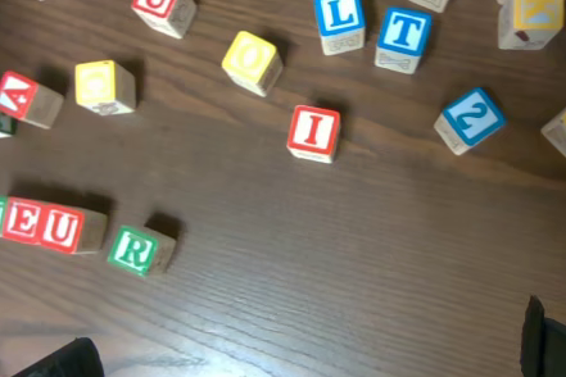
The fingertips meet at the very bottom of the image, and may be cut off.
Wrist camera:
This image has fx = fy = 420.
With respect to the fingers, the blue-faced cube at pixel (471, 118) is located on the right.
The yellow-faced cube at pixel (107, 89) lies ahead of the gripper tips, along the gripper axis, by 233 millimetres.
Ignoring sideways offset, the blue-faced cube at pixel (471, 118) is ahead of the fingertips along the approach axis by 197 millimetres.
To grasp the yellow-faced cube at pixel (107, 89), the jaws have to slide left.
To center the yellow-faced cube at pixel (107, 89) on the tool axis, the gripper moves 142 millimetres to the left and 29 millimetres up.
